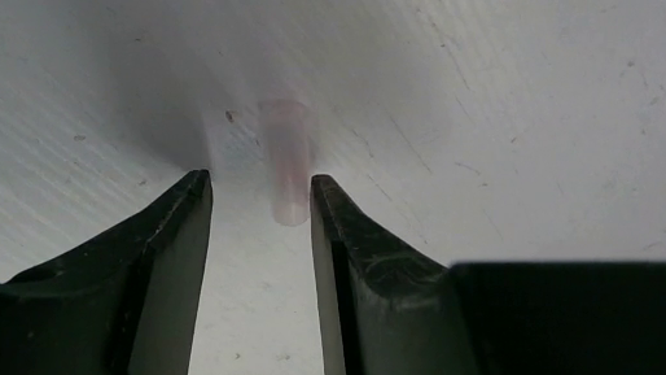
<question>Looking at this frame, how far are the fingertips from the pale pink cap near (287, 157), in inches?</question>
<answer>0.5 inches</answer>
